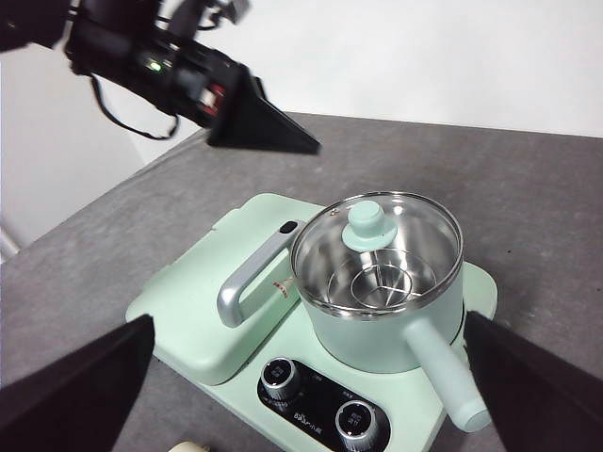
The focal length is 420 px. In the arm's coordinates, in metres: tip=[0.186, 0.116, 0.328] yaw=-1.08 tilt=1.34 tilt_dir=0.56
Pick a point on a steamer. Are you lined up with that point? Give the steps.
Steamer: pixel (387, 311)
Where the gripper would land if it went straight down: below the picture
Gap right in the picture ≈ 0.020 m
Gap up in the picture ≈ 0.152 m
Picture right, in the arm's axes = (cos(yaw), sin(yaw)) = (cos(-1.08), sin(-1.08)) = (0.471, -0.882)
Picture up, in the arm's axes = (-sin(yaw), cos(yaw)) = (0.882, 0.471)
Move = gap right * picture right + gap up * picture up = 0.020 * (0.471, -0.882) + 0.152 * (0.882, 0.471) = (0.143, 0.054) m
New position = tip + move = (0.186, 0.116) + (0.143, 0.054) = (0.329, 0.170) m
Distance to move = sqrt(0.143^2 + 0.054^2) = 0.153 m
Lined up (within 0.02 m)? 0.153 >= 0.02, so no
